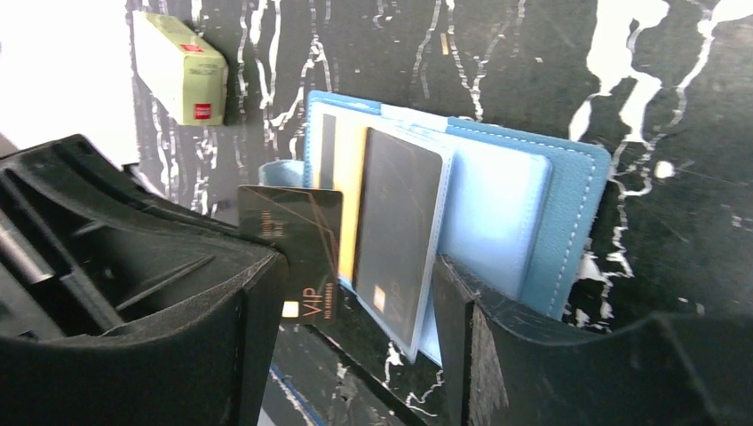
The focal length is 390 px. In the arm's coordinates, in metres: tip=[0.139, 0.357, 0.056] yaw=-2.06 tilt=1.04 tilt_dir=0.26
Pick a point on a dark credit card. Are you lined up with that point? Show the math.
Dark credit card: pixel (297, 240)
Going straight down, the gripper lands at: (418, 246)
Offset right in the image ≈ -0.062 m
Offset up in the image ≈ -0.005 m
Image right, in the arm's axes = (cos(yaw), sin(yaw)) = (cos(-2.06), sin(-2.06)) = (-0.470, -0.883)
Image up, in the arm's axes = (-sin(yaw), cos(yaw)) = (0.883, -0.470)
Move = offset right · image right + offset up · image up = -0.062 · (-0.470, -0.883) + (-0.005) · (0.883, -0.470) = (0.025, 0.057) m
Goal = tip + move = (0.139, 0.357) + (0.025, 0.057) = (0.164, 0.414) m
Length of the move = √(0.025² + 0.057²) = 0.062 m
Lined up (within 0.02 m)? 0.062 ≥ 0.02, so no
